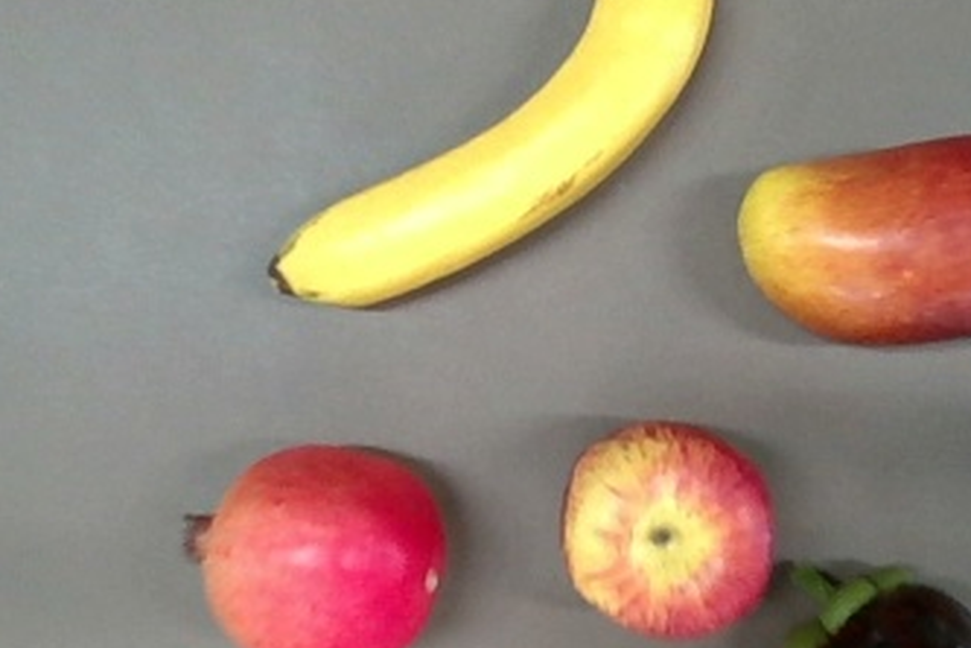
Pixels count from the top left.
Prompt: To land on the apple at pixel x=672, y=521, should the banana move up or down on screen?
Response: Down

Prompt: Consider the apple. Is the banana to its right or its left in the image?
Response: Left

Prompt: I'm curious, is the apple wider than 0.15 meters? Yes or no?
Response: No

